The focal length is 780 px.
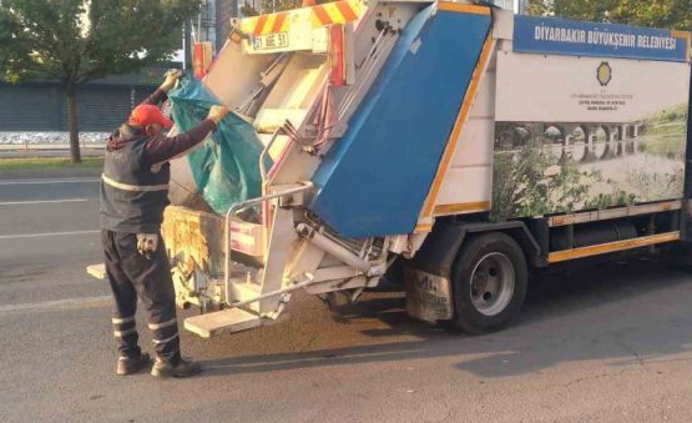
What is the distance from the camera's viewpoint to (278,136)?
5138 mm

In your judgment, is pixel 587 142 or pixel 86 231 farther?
pixel 86 231

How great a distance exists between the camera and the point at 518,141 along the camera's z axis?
614 centimetres

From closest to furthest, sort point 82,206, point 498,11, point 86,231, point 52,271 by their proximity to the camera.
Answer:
point 498,11
point 52,271
point 86,231
point 82,206

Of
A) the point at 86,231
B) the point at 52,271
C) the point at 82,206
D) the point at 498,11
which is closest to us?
the point at 498,11

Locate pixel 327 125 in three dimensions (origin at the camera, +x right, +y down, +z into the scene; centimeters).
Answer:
(-12, -55, 501)

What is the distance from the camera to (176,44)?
70.9ft

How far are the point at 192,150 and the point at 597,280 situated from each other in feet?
15.7

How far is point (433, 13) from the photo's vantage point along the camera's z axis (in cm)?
537

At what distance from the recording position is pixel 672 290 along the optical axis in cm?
761

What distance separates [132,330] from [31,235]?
5.79 m

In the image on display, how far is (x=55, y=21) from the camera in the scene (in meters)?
18.7

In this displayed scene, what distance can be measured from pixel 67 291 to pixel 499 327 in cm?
395

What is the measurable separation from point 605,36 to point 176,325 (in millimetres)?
4286

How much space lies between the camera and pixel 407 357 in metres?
5.55

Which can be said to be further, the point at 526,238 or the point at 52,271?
the point at 52,271

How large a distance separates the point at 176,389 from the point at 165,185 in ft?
4.33

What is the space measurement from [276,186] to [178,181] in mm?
1460

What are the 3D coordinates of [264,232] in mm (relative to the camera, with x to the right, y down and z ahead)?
(-532, 139, 5116)

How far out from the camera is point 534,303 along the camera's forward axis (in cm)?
707

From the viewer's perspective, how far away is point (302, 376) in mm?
5153

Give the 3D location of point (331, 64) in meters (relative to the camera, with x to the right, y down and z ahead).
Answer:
(-0.10, -0.95, 5.04)

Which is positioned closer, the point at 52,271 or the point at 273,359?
the point at 273,359
